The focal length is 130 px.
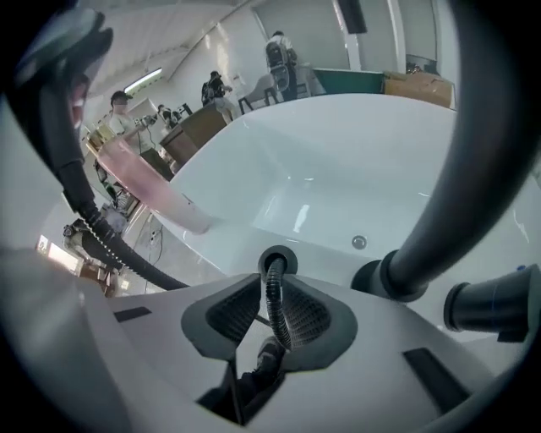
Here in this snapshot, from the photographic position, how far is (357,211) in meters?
0.60

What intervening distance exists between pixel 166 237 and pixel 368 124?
2034 mm

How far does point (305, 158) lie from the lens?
678 millimetres

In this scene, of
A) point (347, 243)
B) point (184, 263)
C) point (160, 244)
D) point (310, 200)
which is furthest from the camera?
point (160, 244)

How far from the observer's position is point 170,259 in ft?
3.50

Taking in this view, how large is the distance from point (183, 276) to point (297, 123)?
137.5 centimetres

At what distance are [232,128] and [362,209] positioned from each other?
0.84 metres

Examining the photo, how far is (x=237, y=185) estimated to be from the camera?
693 mm

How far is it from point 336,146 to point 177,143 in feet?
4.96

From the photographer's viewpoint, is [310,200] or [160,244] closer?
[310,200]

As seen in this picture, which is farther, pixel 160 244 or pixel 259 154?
pixel 160 244

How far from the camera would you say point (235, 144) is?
2.165 feet

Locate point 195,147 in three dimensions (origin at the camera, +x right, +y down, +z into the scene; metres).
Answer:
(-0.743, -0.633, 1.079)

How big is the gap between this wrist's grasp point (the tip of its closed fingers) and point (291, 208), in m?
0.67

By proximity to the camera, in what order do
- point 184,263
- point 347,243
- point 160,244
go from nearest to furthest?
1. point 347,243
2. point 184,263
3. point 160,244

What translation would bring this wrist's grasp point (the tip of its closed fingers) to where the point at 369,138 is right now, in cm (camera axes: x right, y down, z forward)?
(43.4, -37.3, 32.4)

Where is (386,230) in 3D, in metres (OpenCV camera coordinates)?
(0.554, 0.089, 0.491)

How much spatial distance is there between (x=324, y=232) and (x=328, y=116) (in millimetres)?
550

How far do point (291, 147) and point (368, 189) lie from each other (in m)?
0.48

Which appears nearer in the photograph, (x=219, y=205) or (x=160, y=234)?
(x=219, y=205)

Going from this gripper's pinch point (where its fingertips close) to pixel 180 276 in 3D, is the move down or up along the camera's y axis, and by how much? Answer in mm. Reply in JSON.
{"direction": "down", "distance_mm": 517}

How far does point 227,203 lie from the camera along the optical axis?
2.162 ft

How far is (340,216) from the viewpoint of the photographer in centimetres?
62.0

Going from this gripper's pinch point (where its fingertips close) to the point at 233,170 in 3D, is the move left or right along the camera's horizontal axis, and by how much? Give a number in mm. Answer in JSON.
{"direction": "left", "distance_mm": 199}

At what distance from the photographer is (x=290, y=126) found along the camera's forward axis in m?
0.59

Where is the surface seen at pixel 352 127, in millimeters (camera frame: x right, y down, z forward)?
(352, -369, 445)

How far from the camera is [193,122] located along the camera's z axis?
964mm
